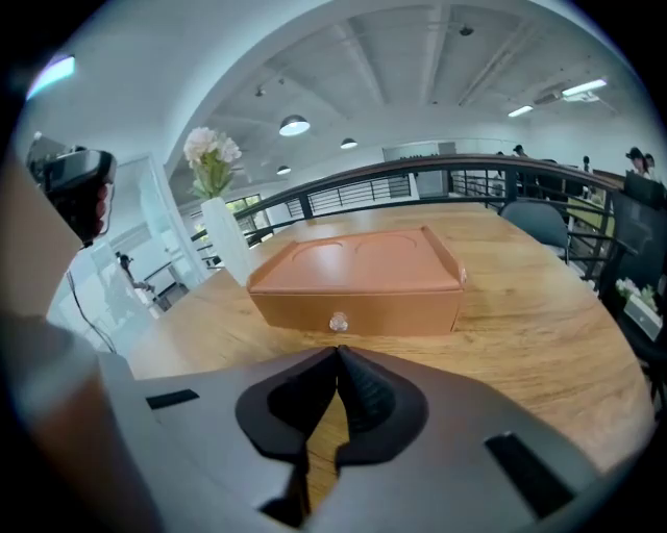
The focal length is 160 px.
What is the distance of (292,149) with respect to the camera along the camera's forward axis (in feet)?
15.866

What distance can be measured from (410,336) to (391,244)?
121mm

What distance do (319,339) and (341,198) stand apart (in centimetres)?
592.4

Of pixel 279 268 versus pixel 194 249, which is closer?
pixel 279 268

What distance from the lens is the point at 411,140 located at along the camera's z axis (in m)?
4.559

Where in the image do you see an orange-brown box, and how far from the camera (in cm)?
(359, 279), 16.0 cm

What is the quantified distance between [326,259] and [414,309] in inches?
4.97

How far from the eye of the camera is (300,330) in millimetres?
205

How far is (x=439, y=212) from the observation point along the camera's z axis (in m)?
0.535

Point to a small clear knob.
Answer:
[338, 323]

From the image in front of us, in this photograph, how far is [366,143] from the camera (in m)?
4.739

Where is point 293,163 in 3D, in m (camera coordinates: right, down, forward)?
(-1.620, -3.993, 5.235)

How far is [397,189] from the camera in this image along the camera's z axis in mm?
5110

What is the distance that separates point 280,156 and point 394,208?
6208 mm

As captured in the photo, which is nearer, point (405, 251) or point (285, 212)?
point (405, 251)

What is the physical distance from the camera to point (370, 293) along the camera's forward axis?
0.143 m

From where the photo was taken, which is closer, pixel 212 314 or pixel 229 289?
pixel 212 314

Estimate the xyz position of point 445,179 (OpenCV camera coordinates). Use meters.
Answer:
(4.141, -3.396, 4.805)

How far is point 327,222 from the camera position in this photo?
2.592 ft
